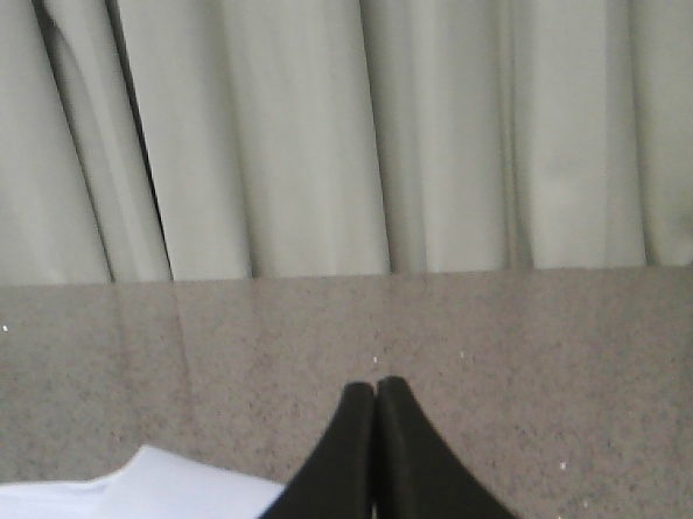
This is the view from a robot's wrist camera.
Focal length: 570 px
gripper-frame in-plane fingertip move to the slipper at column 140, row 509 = Left by 4.1 inches, down by 4.7 inches.
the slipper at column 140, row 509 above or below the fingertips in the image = Below.
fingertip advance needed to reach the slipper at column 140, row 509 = 4.1 inches.
